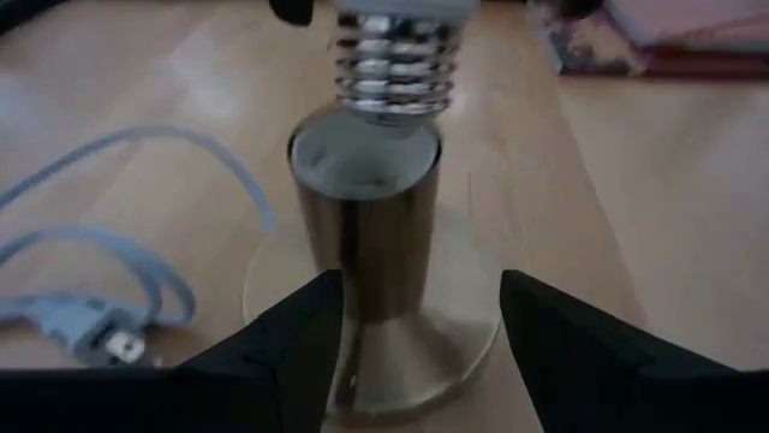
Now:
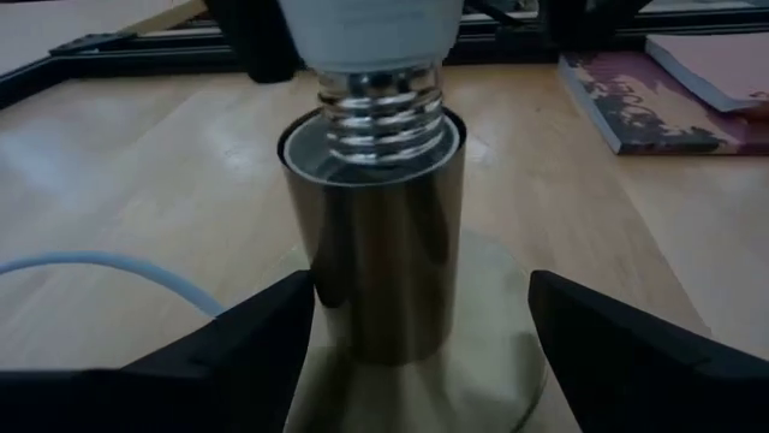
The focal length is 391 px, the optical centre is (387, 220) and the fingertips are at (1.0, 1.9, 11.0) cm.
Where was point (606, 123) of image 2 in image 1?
[554, 51]
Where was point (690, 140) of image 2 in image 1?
[611, 66]
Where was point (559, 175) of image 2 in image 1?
[515, 88]
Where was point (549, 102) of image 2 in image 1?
[514, 35]
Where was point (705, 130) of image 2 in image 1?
[623, 59]
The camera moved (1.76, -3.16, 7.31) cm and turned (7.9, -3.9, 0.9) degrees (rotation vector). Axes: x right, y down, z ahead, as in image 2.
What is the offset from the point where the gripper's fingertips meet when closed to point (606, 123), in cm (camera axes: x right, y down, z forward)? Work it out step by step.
Match in image 1: (554, 51)
Lens distortion: small
Corrected for the turn = (554, 51) rotated by (-7.9, 3.9, -0.9) degrees = (575, 105)
Parallax in x = 575 - 606 = -31 px
Pixels from centre = 575 - 387 = 188 px
Depth = (focal length · move right - pixels from centre · move ahead) / parallax = (391 · 1.76 - 188 · 7.31) / (-31) = (688.16 - 1374.28) / (-31) = -686.12 / (-31) = 22.1 cm
Right of the camera = (x - centre x) · depth / focal length = (606 - 387) · 22.1 / 391 = 12.4 cm
Down from the camera = (y - centre y) · depth / focal length = (123 - 220) · 22.1 / 391 = -5.5 cm
Offset = (right, down, depth) - fingertips = (12.4, -5.5, 22.1) - (1.0, 1.9, 11.0) = (11.4, -7.4, 11.1) cm
Between the fingers? no
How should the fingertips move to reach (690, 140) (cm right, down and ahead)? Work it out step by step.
Match in image 1: (611, 66)
Lens distortion: small
Corrected for the turn = (611, 66) rotated by (-7.9, 3.9, -0.9) degrees = (635, 117)
Parallax in x = 635 - 690 = -55 px
Pixels from centre = 635 - 387 = 248 px
Depth = (focal length · move right - pixels from centre · move ahead) / parallax = (391 · 1.76 - 248 · 7.31) / (-55) = (688.16 - 1812.88) / (-55) = -1124.72 / (-55) = 20.4 cm
Right of the camera ≈ 16.0 cm
Down from the camera ≈ -4.2 cm
Offset = (right, down, depth) - fingertips = (16.0, -4.2, 20.4) - (1.0, 1.9, 11.0) = (15.0, -6.1, 9.4) cm
Between the fingers? no
